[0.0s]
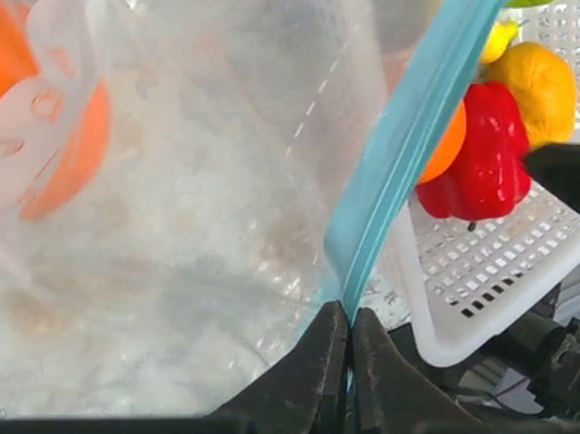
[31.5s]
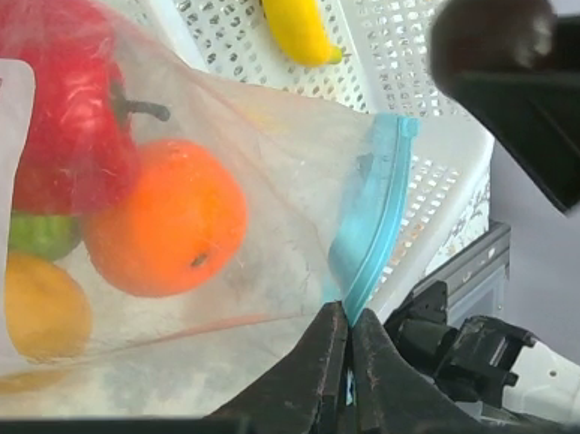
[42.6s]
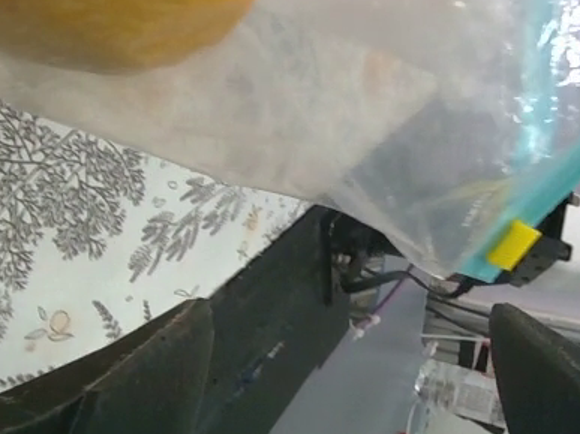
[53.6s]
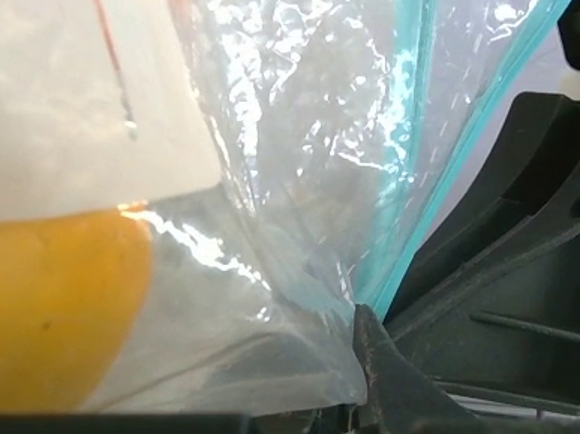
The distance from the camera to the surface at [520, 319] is 16.8 centimetres.
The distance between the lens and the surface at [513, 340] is 16.9 centimetres.
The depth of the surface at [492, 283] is 16.3 centimetres.
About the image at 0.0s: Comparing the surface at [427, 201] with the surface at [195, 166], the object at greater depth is the surface at [427, 201].
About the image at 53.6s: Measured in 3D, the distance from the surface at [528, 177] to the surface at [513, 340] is 5.7 centimetres.
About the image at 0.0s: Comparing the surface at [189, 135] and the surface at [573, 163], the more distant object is the surface at [189, 135].
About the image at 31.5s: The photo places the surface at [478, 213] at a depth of 78.5 centimetres.
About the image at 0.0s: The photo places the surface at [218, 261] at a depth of 36.8 centimetres.
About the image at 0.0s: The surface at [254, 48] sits 33.2 centimetres from the camera.
